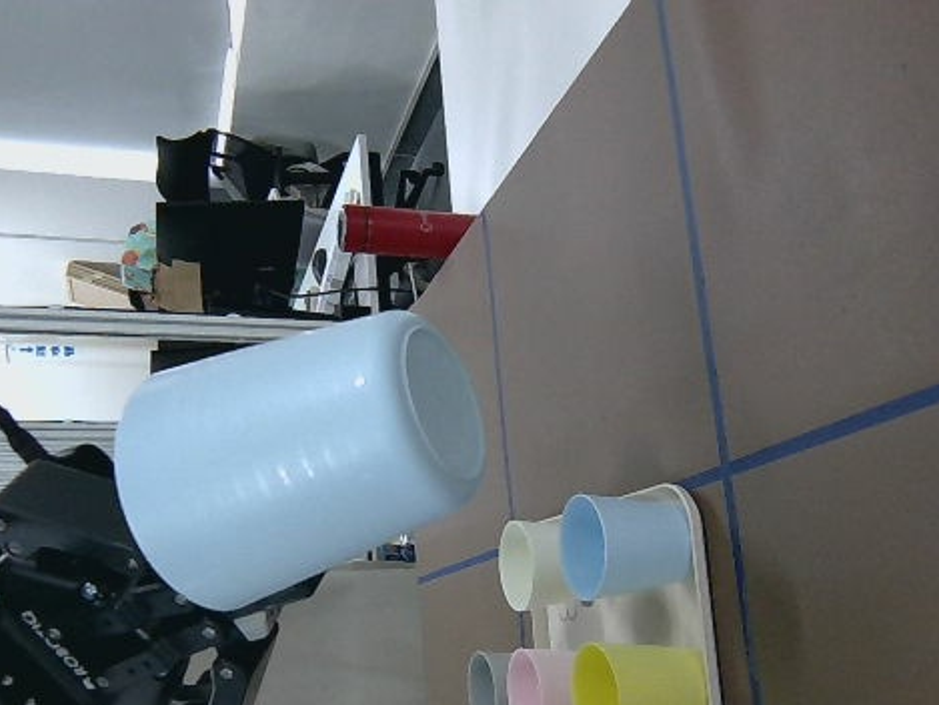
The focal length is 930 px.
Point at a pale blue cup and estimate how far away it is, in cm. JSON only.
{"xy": [627, 545], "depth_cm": 63.4}
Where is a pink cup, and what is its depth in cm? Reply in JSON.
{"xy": [537, 681], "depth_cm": 76.9}
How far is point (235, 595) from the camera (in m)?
0.278
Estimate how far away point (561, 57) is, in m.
1.110
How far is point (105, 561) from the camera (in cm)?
32.4
